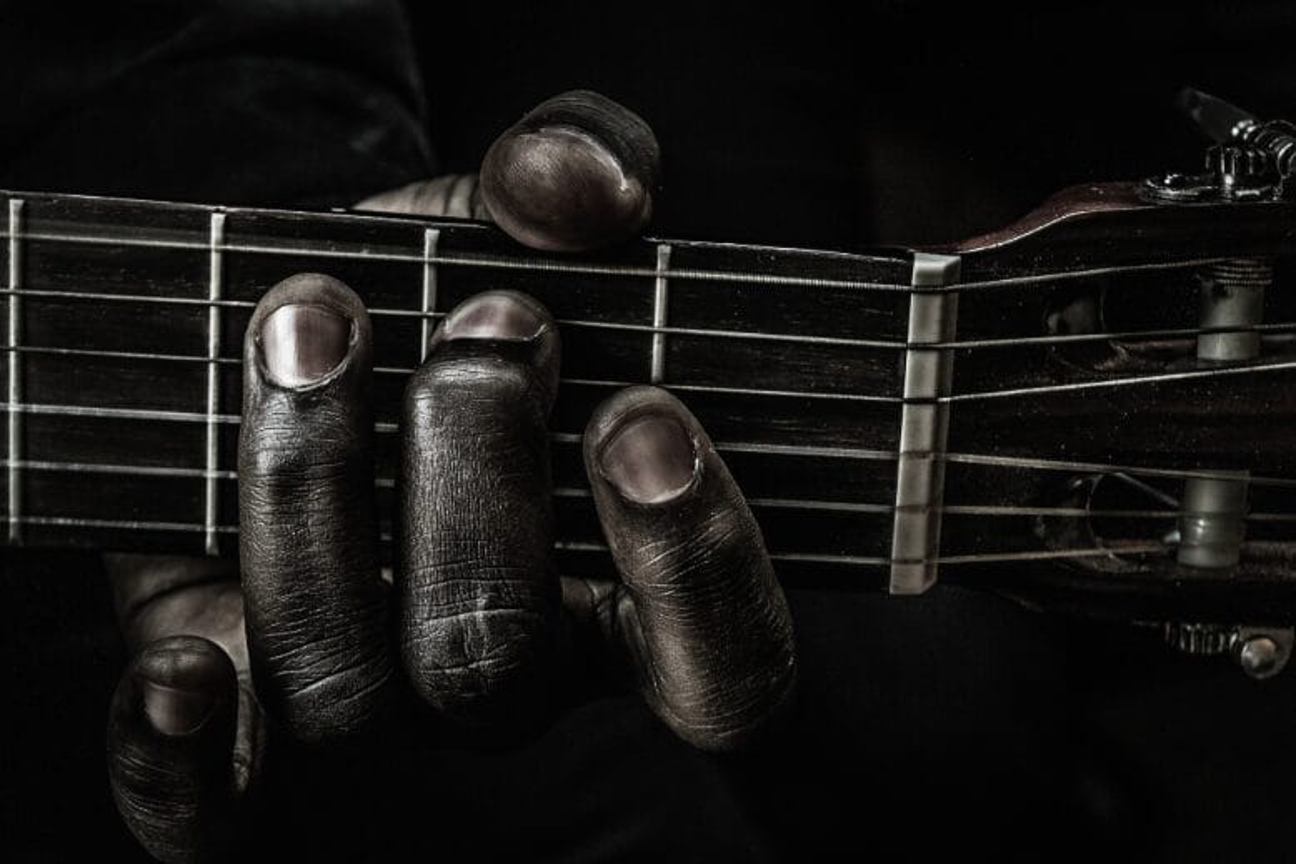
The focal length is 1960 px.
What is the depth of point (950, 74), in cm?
40.1
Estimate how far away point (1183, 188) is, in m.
0.281
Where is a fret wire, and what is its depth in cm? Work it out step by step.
Position in the image: (214, 378)
Edge pixels: (207, 551), (217, 212)
Span in pixels = √((217 − 207)² + (551 − 212)²) = 339 px
Actual span ≈ 5.0 cm
Depth = focal length × actual span ÷ span in pixels = 1960 × 5.0 ÷ 339 = 28.9 cm
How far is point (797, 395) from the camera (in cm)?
28.9
